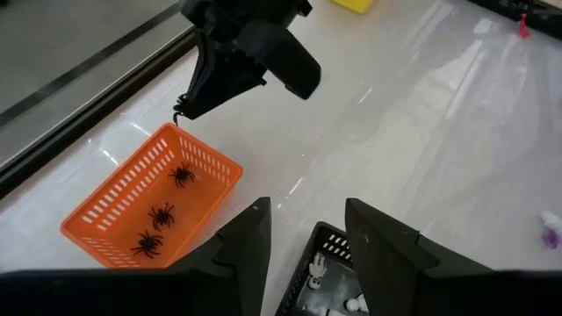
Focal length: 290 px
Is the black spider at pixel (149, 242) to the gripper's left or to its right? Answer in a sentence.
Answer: For alignment with the black spider at pixel (149, 242), the direction of travel is left.
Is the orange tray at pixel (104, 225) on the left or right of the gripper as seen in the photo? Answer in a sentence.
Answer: Relative to my fingers, the orange tray at pixel (104, 225) is on my left.
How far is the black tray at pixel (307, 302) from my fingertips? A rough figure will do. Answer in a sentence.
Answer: The distance from the fingertips to the black tray at pixel (307, 302) is 232 mm.
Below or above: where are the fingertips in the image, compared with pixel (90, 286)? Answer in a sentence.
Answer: In the image, the fingertips are above pixel (90, 286).
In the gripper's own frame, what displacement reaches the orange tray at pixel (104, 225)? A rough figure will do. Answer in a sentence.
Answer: The gripper should go 209 mm to the left, 118 mm down and 170 mm forward.
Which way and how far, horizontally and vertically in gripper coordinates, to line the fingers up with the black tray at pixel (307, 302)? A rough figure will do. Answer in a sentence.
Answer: Move the gripper 15 mm to the right and 189 mm down.
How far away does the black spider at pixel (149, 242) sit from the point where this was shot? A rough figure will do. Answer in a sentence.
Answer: In this image, the depth of the black spider at pixel (149, 242) is roughly 318 mm.
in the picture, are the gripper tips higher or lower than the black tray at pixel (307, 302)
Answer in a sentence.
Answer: The gripper tips are higher in the picture.
